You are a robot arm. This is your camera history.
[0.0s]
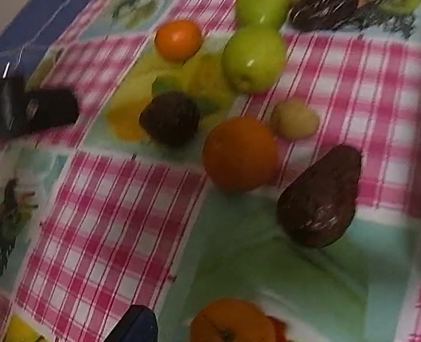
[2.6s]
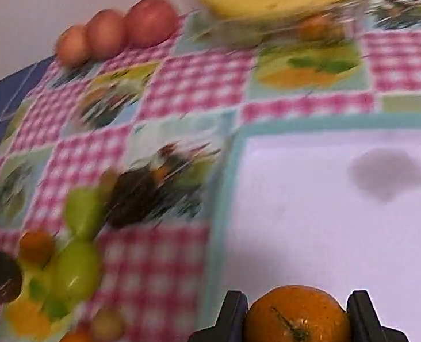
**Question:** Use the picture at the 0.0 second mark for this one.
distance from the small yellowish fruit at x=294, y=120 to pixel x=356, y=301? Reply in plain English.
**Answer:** My estimate is 91 mm.

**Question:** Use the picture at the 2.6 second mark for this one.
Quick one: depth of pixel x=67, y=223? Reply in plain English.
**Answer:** 280 mm or so.

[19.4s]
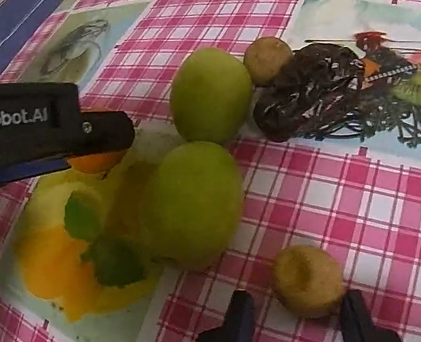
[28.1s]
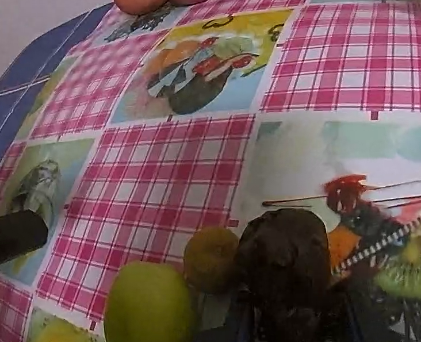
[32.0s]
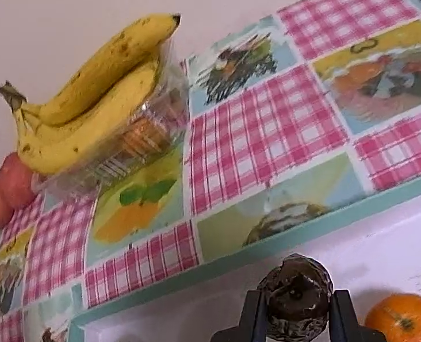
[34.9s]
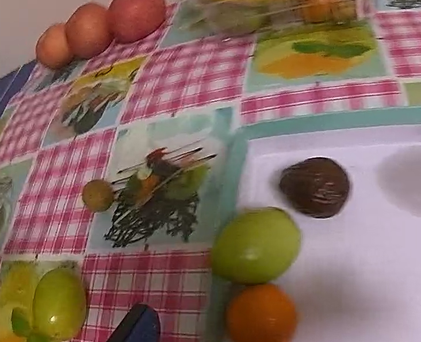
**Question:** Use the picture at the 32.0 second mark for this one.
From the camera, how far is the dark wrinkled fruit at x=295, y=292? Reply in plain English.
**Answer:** The camera is 110 mm from the dark wrinkled fruit at x=295, y=292.

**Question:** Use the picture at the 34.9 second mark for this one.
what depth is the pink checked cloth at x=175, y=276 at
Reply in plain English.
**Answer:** Somewhere near 209 mm.

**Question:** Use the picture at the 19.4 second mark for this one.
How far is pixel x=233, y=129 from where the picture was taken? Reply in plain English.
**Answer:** Pixel x=233, y=129 sits about 148 mm away.

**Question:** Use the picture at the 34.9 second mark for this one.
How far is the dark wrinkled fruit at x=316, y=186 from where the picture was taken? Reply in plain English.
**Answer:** That's 172 mm.

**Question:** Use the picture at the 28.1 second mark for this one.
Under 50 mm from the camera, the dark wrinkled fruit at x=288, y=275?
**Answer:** No

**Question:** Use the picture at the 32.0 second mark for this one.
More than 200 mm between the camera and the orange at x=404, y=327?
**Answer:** No

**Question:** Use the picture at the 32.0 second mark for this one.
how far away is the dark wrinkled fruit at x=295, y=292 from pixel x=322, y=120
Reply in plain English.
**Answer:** 148 mm

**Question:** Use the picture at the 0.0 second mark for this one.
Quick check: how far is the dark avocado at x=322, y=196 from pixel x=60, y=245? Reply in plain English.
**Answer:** The distance is about 168 mm.

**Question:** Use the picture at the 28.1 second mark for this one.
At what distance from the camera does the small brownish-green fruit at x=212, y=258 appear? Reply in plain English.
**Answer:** 125 mm, roughly.

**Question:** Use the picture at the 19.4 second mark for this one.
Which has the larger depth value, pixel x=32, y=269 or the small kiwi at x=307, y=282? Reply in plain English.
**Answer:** Pixel x=32, y=269, it's more distant.

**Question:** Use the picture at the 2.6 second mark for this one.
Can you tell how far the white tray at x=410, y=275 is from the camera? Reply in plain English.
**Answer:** The white tray at x=410, y=275 sits about 180 mm away.

